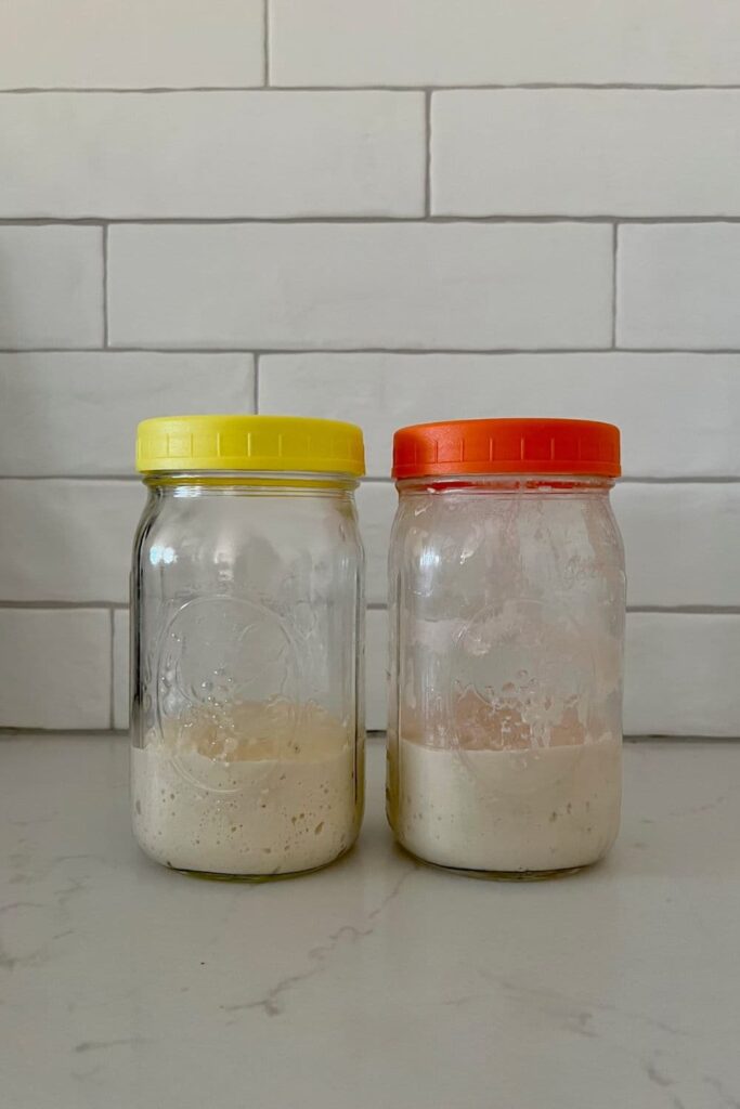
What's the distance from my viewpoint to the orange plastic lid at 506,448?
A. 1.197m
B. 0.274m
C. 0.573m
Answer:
C. 0.573m
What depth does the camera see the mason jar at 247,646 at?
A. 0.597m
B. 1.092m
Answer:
A. 0.597m
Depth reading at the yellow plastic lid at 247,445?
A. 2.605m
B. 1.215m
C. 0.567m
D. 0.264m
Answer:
C. 0.567m
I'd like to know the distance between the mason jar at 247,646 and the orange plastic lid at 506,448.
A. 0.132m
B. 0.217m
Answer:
A. 0.132m
